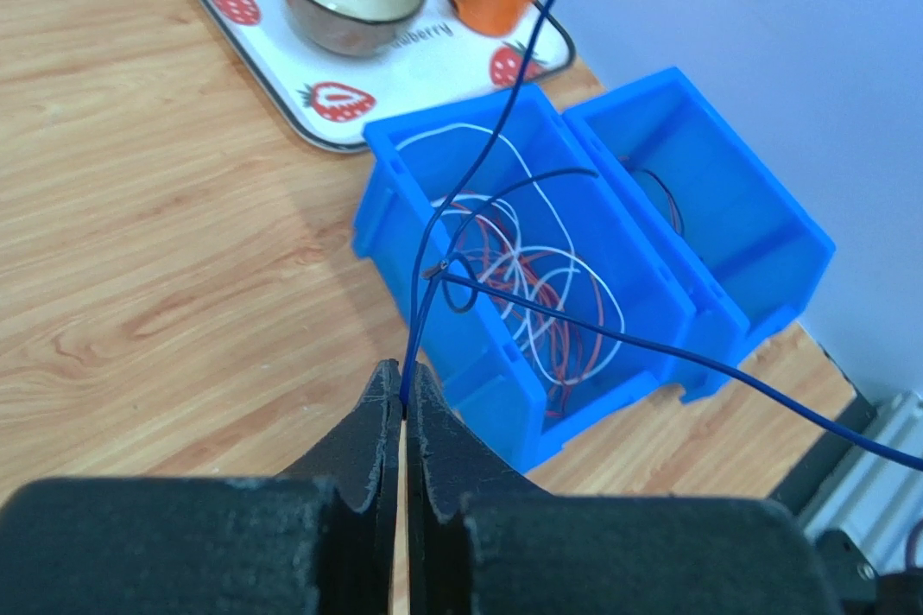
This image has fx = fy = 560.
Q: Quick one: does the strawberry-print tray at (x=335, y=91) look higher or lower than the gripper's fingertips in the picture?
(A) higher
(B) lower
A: A
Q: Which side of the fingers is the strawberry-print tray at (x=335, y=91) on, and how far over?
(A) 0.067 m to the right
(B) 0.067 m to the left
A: B
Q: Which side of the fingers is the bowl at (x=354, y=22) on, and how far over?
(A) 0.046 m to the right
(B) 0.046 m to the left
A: B
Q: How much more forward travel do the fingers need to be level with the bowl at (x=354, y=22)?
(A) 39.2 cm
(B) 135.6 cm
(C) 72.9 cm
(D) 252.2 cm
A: A
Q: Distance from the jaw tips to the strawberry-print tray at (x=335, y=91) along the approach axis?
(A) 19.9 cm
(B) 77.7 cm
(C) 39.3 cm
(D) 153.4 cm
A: C
